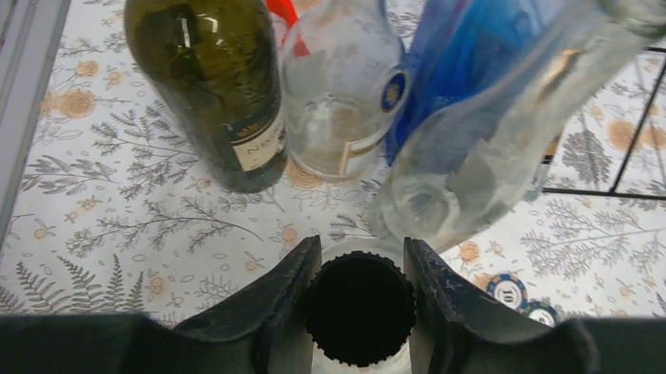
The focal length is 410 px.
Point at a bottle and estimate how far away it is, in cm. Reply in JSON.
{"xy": [197, 26], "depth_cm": 19.0}
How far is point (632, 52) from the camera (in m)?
0.126
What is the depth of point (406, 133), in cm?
33.5
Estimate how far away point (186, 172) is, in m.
0.375
